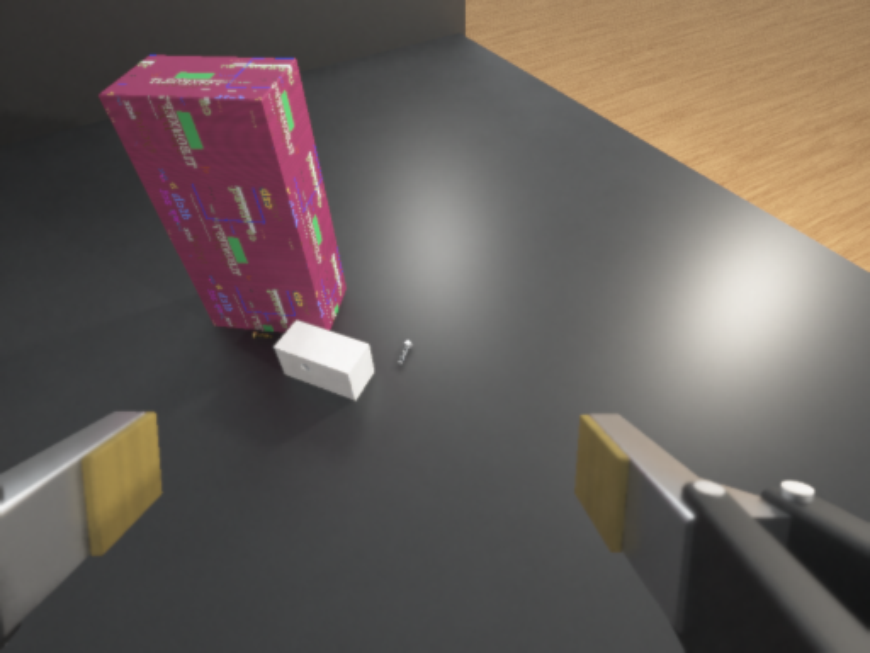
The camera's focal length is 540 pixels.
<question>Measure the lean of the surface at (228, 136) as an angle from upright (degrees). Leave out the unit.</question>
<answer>0</answer>
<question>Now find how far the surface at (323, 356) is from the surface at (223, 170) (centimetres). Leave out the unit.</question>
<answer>14.8</answer>
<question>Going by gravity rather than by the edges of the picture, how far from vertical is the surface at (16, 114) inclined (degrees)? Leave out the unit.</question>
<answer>0</answer>
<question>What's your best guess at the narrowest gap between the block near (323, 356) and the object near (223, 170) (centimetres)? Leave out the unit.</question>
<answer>1.4</answer>
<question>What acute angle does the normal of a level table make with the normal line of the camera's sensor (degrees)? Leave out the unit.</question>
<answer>43</answer>
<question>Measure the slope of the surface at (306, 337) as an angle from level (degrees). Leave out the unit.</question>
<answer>0</answer>
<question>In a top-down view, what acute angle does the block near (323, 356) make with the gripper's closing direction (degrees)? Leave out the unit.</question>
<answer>25</answer>
